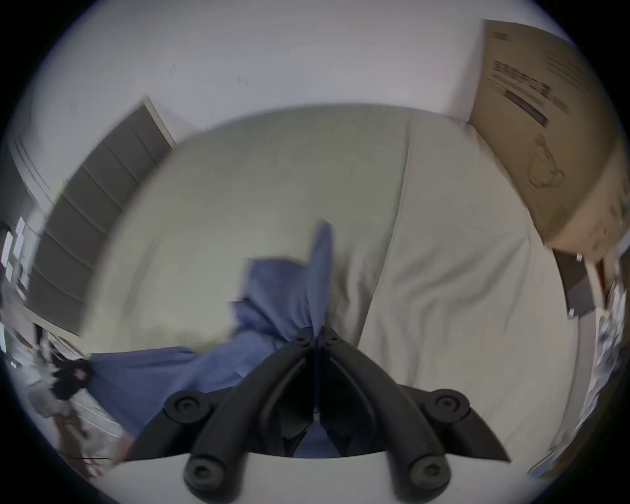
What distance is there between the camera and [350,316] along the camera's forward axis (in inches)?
8.48

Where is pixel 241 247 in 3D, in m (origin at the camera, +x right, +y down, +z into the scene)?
(-0.121, -0.007, 0.293)

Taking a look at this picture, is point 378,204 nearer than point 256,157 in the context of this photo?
Yes

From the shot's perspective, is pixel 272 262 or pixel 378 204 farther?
pixel 378 204

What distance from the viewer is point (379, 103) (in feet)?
1.755

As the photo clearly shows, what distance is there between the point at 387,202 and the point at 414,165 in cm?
13.7

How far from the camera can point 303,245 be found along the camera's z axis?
0.899 ft

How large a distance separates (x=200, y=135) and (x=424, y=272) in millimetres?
1076

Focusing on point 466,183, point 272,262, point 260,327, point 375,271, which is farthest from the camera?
point 466,183

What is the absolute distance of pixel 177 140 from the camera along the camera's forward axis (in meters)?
0.778

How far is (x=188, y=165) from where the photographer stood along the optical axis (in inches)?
20.60

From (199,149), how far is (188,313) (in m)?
0.663

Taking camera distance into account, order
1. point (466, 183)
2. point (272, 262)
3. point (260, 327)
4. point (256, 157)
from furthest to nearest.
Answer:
point (256, 157) > point (466, 183) > point (272, 262) > point (260, 327)

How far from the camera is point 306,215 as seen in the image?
0.301 m

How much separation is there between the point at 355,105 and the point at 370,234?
593 mm

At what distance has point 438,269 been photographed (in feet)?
0.724

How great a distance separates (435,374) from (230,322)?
27.9 cm

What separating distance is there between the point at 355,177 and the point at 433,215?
0.156m

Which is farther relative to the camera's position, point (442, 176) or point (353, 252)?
point (442, 176)

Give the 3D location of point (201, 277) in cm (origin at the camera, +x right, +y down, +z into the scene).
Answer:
(-19.5, 4.3, 28.1)

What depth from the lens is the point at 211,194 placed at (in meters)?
0.389

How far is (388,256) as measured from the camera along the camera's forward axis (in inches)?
9.58

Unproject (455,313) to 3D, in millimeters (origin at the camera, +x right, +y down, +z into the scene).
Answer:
(182, 80, 188)
